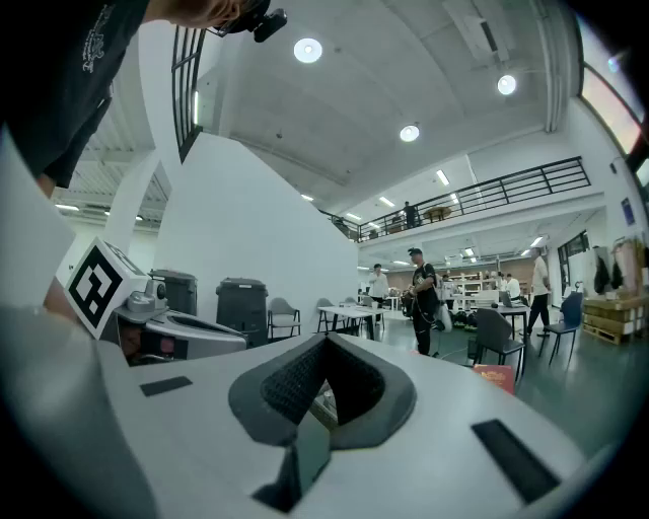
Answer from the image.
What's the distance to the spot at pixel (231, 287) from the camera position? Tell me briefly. The camera is 1.49 m from the spot at pixel (231, 287).
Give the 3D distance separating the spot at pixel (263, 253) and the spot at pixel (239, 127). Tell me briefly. I'd say 4.84 m.
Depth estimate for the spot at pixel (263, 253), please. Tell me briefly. I'd estimate 2.37 m.
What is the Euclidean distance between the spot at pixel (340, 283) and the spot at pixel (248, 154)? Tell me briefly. Estimated: 3.20 m.
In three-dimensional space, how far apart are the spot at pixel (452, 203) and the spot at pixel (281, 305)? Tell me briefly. ~5.31 m
